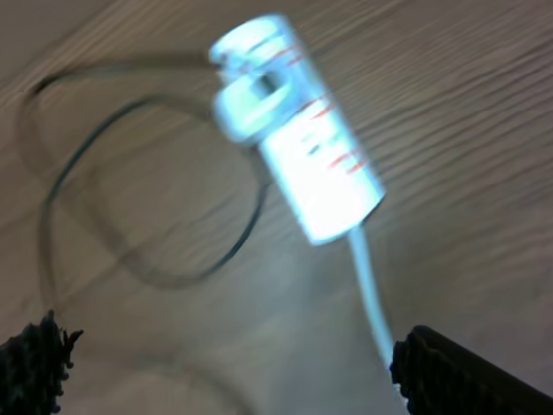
> Would you say the socket at <298, 137> is left or right of the gripper?
To reach the socket at <298, 137>, the hand has to go right.
> The socket at <298, 137> — how far ahead of the fingertips along the approach axis? Roughly is fine.
Along where the gripper points, the separation between its tips and the socket at <298, 137> is 10 inches.
